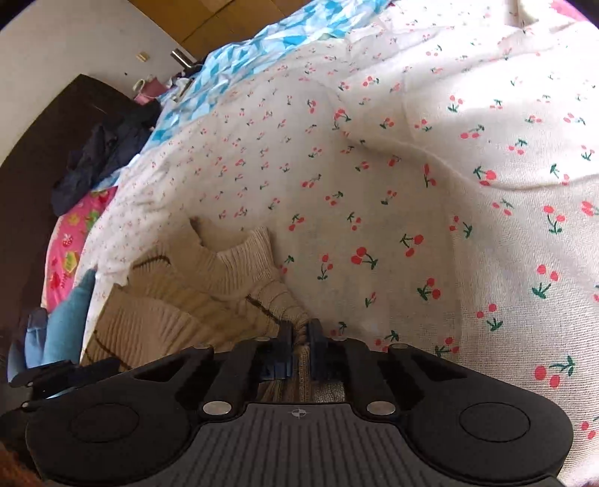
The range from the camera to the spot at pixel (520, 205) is four inches.
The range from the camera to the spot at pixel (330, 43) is fourteen inches.
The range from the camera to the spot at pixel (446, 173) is five inches.
